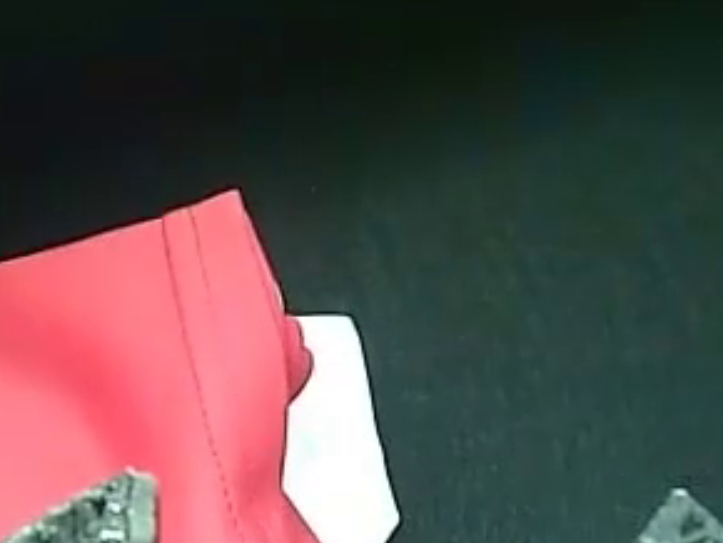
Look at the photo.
Q1. What depth would a depth sensor at the camera report for the spot at pixel (462, 180)?
1: 53.6 centimetres
2: 22.7 centimetres
3: 34.8 centimetres
A1. 3

Q2. How far away from the viewer does the spot at pixel (579, 335) sit?
1: 145.1 centimetres
2: 69.7 centimetres
3: 33.4 centimetres
4: 302.3 centimetres
A2. 3

Q3. Compute the depth of the spot at pixel (676, 212) in camera coordinates.
1: 35.8 centimetres
2: 25.5 centimetres
3: 50.5 centimetres
A3. 1

Q4. If I'm looking through this camera, how far away is the spot at pixel (579, 501)?
1: 31.3 centimetres
2: 20.4 centimetres
A4. 1

Q5. Need depth of the spot at pixel (357, 145) from the camera.
1: 61.6 centimetres
2: 19.5 centimetres
3: 109.6 centimetres
4: 34.6 centimetres
A5. 4

Q6. What's the as-the-crow-flies distance from the spot at pixel (547, 339) to the spot at pixel (579, 501)?
1: 4.6 centimetres
2: 2.9 centimetres
A6. 1

Q7. camera to the spot at pixel (53, 227) distance pls
1: 7.2 centimetres
2: 31.5 centimetres
3: 66.1 centimetres
4: 15.1 centimetres
A7. 2

Q8. What's the z-distance of the spot at pixel (547, 339) from the camera?
1: 33.2 centimetres
2: 60.3 centimetres
3: 10.0 centimetres
4: 18.2 centimetres
A8. 1

